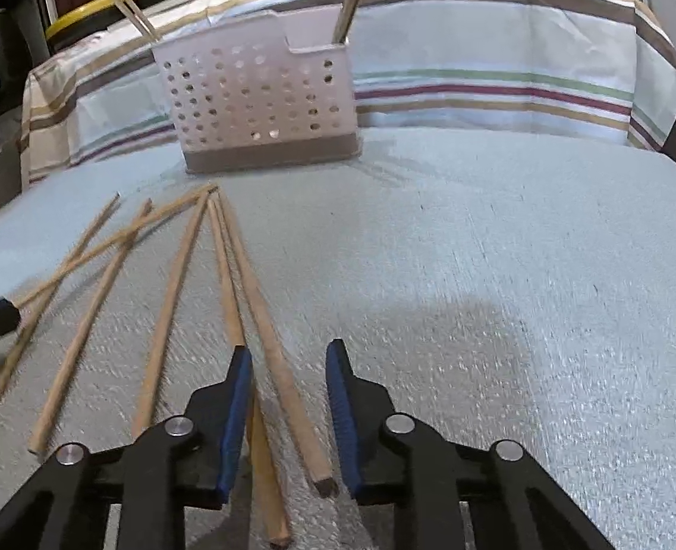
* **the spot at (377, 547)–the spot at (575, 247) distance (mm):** 187
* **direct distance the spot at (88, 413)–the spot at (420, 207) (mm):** 224
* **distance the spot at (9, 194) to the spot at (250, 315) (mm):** 991
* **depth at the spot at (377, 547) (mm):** 85
